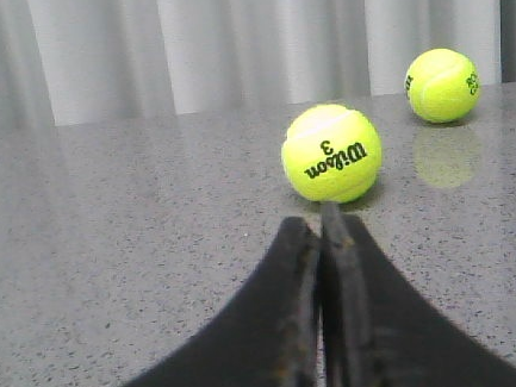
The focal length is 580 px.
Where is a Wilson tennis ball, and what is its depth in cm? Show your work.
Position in the image: (331, 154)
Opposite edges: (281, 153), (381, 153)
Span in the image = 381 - 281 = 100 px
Real span ≈ 6.7 cm
Depth = focal length · real span / span in the image = 580 · 6.7 / 100 = 38.9 cm
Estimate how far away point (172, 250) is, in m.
0.363
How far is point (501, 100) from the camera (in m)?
0.598
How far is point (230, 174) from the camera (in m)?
0.477
